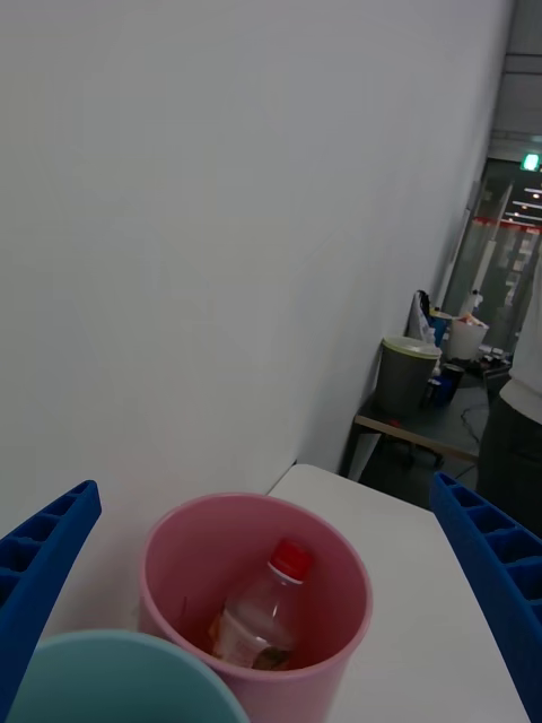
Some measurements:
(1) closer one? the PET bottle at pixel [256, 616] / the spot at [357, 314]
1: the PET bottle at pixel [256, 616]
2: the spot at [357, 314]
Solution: 1
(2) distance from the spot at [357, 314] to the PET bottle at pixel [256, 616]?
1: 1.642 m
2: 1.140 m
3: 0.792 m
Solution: 3
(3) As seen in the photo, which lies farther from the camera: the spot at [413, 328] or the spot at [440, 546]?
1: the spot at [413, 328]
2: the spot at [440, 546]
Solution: 1
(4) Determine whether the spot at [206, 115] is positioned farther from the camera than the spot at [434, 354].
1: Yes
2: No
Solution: 2
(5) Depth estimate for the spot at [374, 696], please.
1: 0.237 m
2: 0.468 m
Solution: 2
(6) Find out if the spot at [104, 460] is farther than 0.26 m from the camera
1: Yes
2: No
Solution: 1
